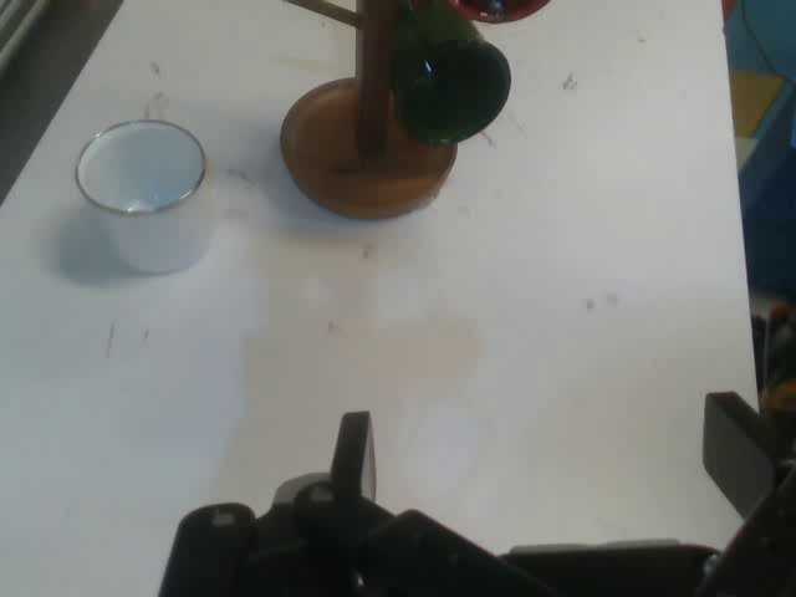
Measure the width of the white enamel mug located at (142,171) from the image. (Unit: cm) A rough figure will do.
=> Roughly 8 cm
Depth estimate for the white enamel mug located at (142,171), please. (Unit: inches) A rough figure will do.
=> Roughly 23 in
